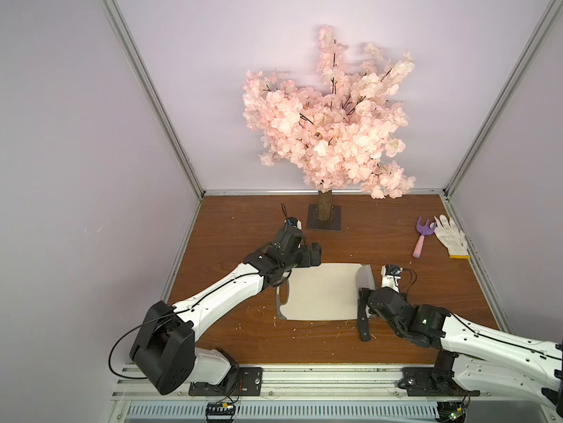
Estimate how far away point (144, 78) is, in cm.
84.8
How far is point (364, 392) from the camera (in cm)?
73.8
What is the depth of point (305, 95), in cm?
78.3
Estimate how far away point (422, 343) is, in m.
0.554
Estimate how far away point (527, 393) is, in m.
0.495
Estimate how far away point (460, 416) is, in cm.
69.8
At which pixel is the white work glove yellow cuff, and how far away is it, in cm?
(455, 241), 105.4 cm
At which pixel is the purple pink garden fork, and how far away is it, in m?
(426, 229), 1.075 m
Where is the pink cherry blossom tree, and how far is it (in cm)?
(342, 131), 65.9 cm
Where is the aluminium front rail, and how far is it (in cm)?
(277, 382), 76.2 cm
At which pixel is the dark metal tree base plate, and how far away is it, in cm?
(313, 221), 112.5 cm
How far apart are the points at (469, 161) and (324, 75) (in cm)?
74.4
